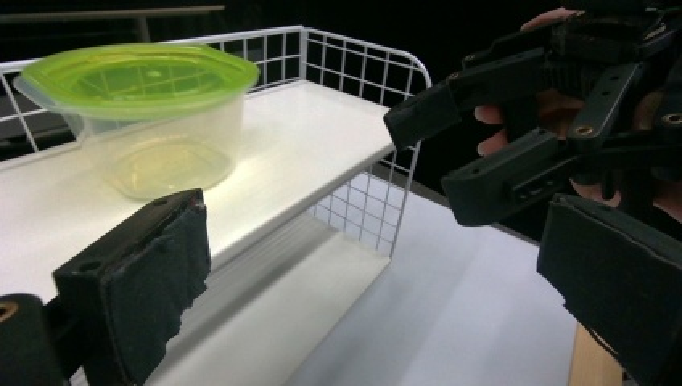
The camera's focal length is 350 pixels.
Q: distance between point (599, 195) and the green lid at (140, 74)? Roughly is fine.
around 277 millimetres
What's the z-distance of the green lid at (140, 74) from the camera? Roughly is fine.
around 214 millimetres
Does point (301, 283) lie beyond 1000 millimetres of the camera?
no
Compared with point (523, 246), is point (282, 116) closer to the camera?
yes
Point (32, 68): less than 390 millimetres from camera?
yes
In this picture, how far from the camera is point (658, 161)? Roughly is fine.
around 113 millimetres
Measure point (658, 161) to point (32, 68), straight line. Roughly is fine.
around 275 millimetres
